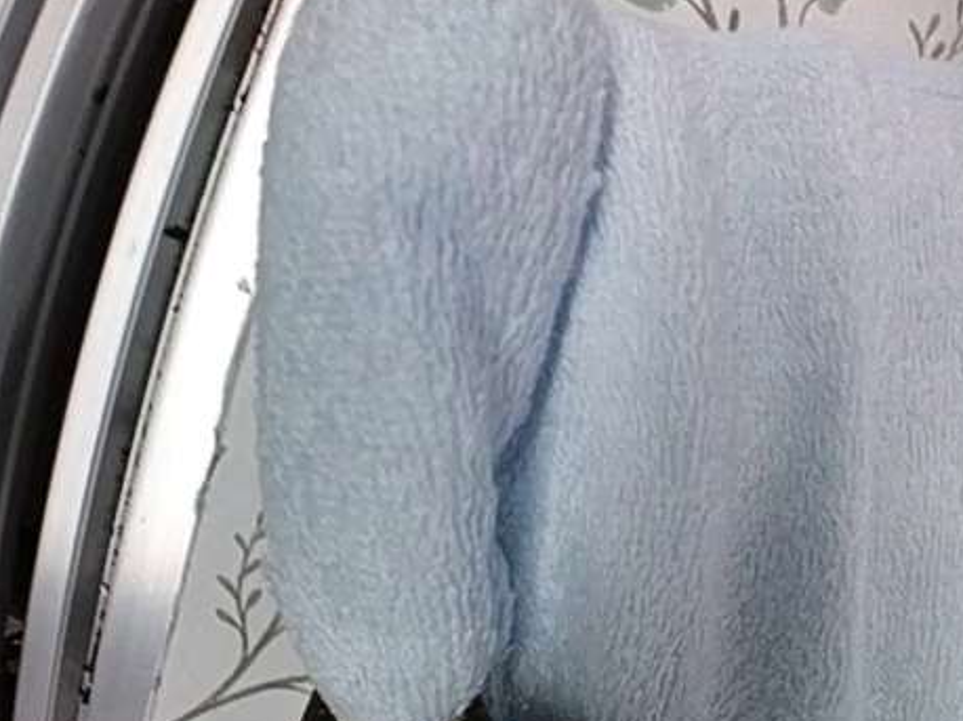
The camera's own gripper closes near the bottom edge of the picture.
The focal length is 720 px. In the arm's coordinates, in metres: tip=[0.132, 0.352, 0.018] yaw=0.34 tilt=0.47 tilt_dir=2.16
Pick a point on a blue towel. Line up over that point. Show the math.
Blue towel: pixel (659, 331)
Going straight down, the gripper lands at: (407, 673)
Offset right in the picture ≈ 0.037 m
Offset up in the picture ≈ 0.053 m
Picture right, in the arm's axes = (cos(yaw), sin(yaw)) = (cos(0.34), sin(0.34)) = (0.943, 0.333)
Picture up, in the arm's axes = (-sin(yaw), cos(yaw)) = (-0.333, 0.943)
Move = offset right · picture right + offset up · picture up = 0.037 · (0.943, 0.333) + 0.053 · (-0.333, 0.943) = (0.017, 0.062) m
New position = tip + move = (0.132, 0.352) + (0.017, 0.062) = (0.149, 0.414) m
Length of the move = √(0.017² + 0.062²) = 0.064 m
Lined up already (within 0.02 m)? 0.064 ≥ 0.02, so no
